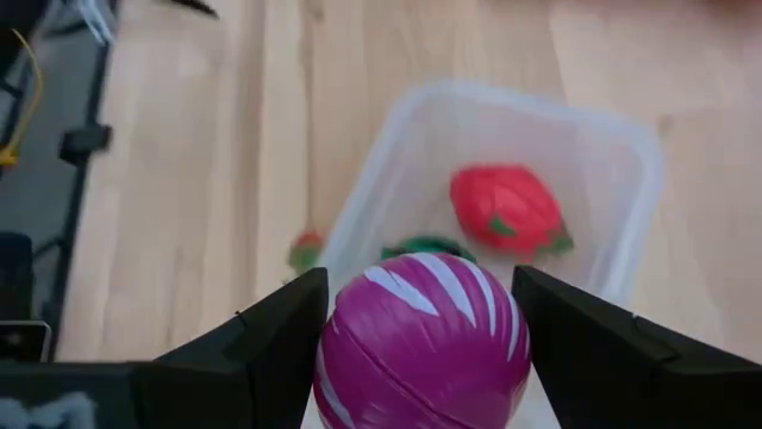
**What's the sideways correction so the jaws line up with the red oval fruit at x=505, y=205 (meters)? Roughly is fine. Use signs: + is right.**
0.05

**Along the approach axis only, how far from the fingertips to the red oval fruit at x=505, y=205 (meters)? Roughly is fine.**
0.10

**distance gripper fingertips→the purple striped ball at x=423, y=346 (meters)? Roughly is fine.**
0.04

